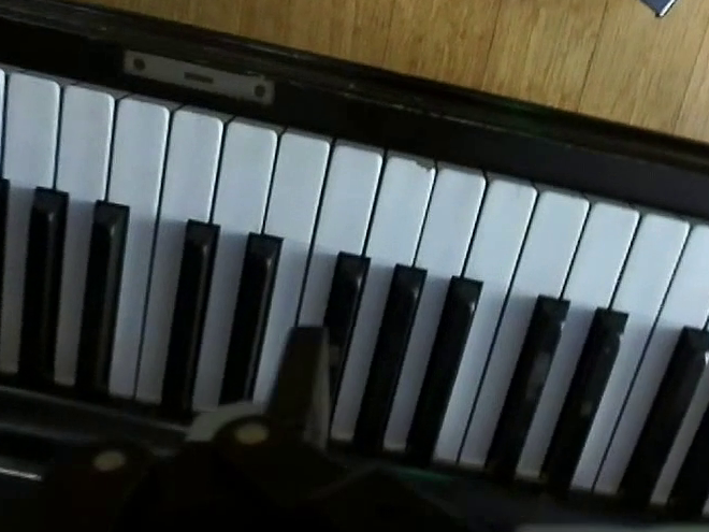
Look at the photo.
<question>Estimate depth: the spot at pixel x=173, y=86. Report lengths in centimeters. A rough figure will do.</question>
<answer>Approximately 36 centimeters.</answer>
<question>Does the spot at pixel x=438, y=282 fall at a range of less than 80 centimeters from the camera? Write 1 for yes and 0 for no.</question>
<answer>1</answer>
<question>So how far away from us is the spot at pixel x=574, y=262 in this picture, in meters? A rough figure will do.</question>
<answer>Approximately 0.36 meters.</answer>
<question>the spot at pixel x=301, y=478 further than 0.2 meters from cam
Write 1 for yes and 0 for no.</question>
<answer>0</answer>
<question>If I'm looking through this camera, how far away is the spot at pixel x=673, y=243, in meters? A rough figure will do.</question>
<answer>Approximately 0.35 meters.</answer>
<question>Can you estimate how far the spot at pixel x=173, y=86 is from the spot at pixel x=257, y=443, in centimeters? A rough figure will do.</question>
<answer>Approximately 28 centimeters.</answer>
